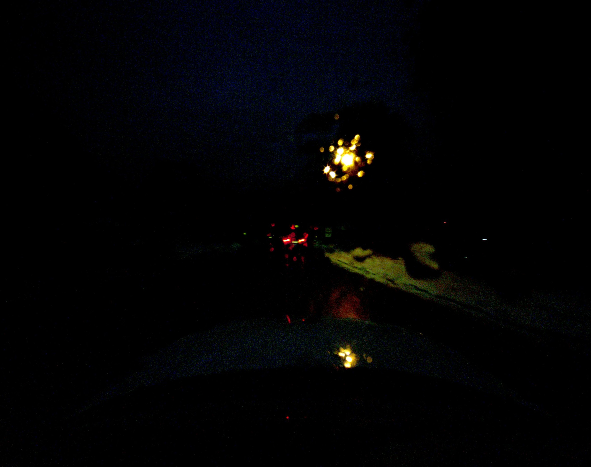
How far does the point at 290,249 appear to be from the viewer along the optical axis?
1813 centimetres

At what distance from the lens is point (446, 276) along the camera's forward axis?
6648 mm

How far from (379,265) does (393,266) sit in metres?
0.54

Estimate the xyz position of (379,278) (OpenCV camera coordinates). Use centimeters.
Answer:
(260, 151, 722)

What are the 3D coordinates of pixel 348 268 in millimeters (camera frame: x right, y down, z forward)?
(2081, 1527, 9410)

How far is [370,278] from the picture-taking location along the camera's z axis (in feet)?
25.0

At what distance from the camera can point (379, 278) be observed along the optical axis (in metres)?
7.26

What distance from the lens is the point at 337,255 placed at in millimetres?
14555

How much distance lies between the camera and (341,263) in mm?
10974

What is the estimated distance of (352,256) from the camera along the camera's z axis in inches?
507

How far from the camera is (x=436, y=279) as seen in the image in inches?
257

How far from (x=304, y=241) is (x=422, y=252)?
1009 centimetres

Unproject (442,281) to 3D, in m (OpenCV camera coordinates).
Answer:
(4.01, 1.36, 6.20)

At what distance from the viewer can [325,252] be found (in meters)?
17.1
